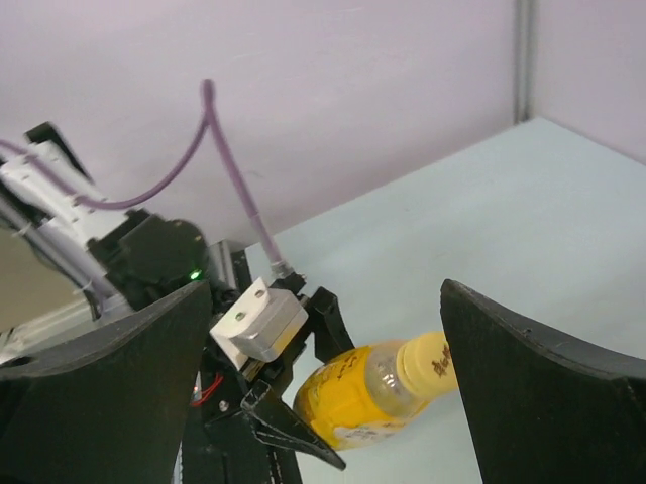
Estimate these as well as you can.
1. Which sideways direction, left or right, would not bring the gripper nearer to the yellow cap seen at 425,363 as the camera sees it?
Left
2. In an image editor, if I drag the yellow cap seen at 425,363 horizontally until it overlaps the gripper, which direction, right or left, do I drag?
Left
